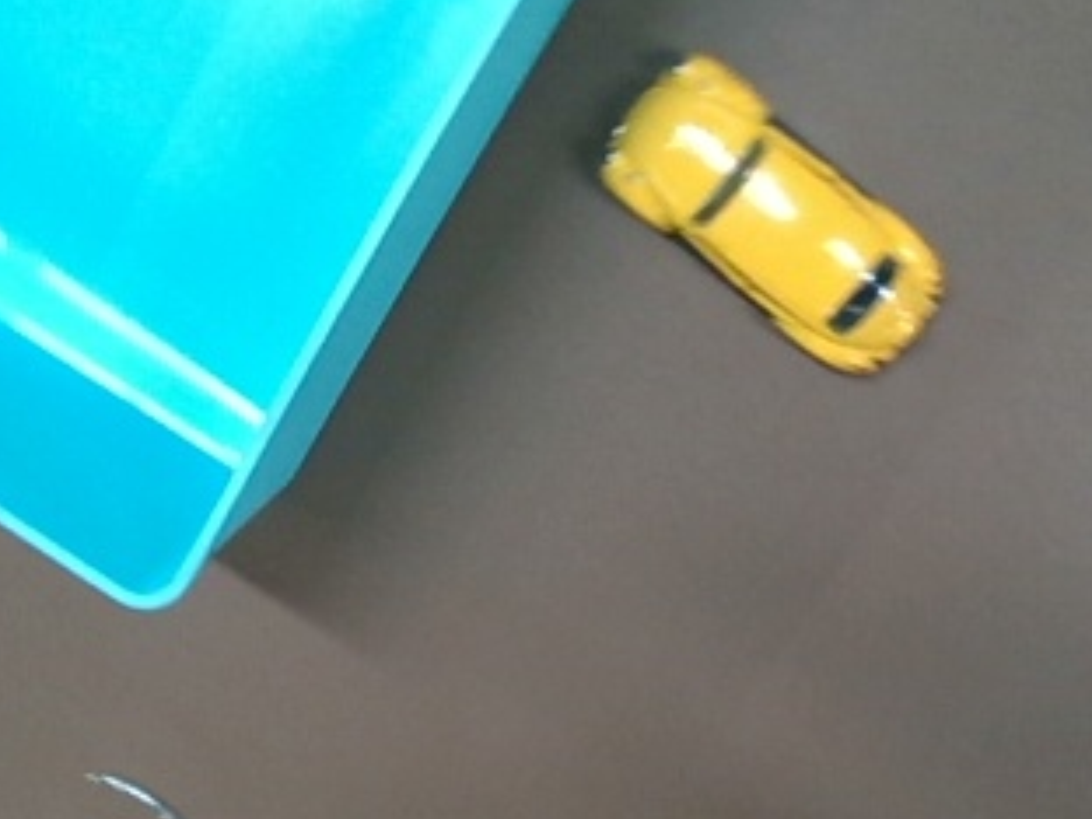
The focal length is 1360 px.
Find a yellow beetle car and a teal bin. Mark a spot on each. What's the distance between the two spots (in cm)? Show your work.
Yellow beetle car: at (701, 159), depth ≈ 38.2 cm
Teal bin: at (33, 68), depth ≈ 42.5 cm
Offset in the image plane ≈ 21.2 cm
Depth offset = 42.5 − 38.2 = 4.3 cm
Straight-line distance = √(offset in the image plane² + depth offset²) = √(21.2² + 4.3²) = 21.6 cm
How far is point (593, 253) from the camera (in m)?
0.421
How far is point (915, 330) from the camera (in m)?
0.401
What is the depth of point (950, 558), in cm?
43.2
